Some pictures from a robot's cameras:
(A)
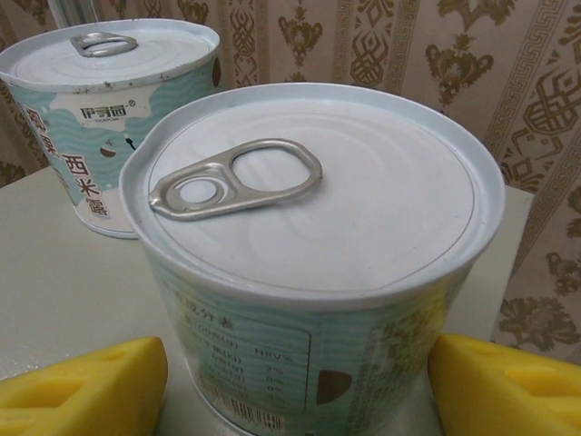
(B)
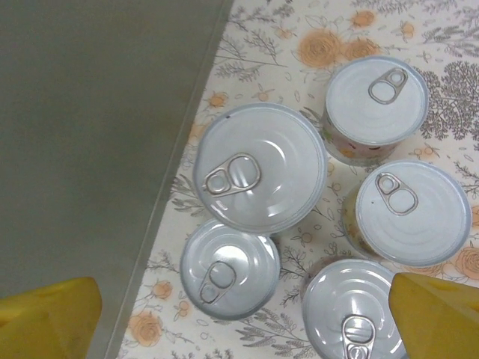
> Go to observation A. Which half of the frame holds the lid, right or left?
right
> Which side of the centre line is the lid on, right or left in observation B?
right
